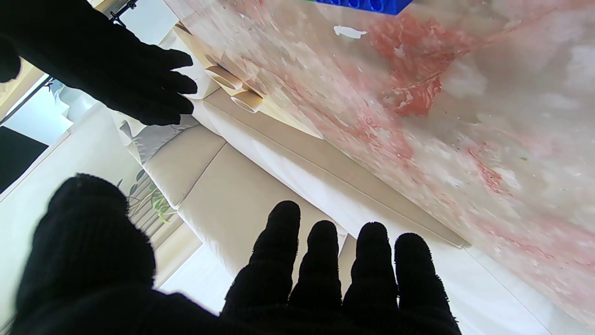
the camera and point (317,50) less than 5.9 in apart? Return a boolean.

false

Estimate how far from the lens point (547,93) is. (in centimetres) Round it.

I'd estimate 14 cm.

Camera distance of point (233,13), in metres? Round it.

Looks like 0.38 m.

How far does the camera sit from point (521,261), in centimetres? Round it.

Approximately 32 cm.

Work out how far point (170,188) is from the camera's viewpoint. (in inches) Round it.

It's 25 in away.

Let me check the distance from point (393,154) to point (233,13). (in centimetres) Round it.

It comes to 31 cm.

